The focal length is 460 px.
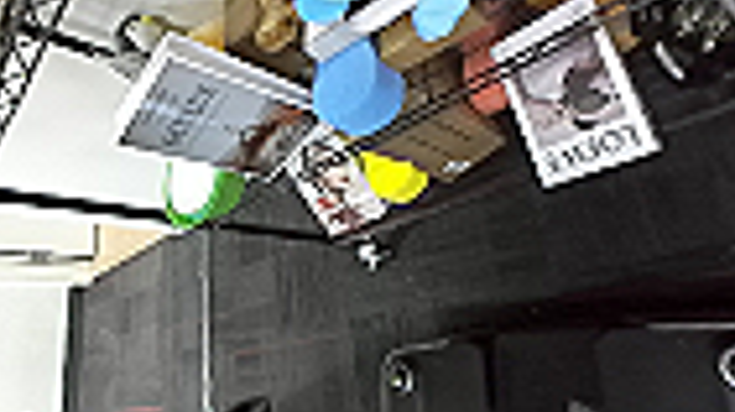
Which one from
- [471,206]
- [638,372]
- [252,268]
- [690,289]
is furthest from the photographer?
[252,268]

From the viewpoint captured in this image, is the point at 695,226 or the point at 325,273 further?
the point at 325,273

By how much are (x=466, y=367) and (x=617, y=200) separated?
18.59 inches

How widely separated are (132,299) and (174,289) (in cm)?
52.9

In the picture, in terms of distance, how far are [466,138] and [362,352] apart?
0.803m

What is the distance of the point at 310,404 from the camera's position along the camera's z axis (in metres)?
1.494

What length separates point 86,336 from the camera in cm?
303.3

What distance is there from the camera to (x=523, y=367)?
2.639 ft

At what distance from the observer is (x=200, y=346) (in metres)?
1.992

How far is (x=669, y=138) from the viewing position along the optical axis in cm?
91.6

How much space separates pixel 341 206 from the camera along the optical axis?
1099 millimetres

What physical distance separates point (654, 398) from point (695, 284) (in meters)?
0.336

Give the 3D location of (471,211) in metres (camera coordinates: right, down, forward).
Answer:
(0.266, 0.013, 1.187)

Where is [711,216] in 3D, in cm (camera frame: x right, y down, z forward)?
(62.7, 1.9, 86.4)

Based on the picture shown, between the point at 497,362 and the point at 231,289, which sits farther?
the point at 231,289

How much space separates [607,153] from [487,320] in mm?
534

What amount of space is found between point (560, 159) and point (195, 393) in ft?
6.028

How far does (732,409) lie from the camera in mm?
579

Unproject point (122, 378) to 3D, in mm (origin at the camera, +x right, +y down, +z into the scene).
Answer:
(-1400, 984, 2525)

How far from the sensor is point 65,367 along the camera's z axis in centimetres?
278.2

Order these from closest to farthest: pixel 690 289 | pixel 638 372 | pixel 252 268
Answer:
pixel 638 372 → pixel 690 289 → pixel 252 268

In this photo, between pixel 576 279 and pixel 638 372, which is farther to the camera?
pixel 576 279

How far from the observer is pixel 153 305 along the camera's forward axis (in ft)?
7.772
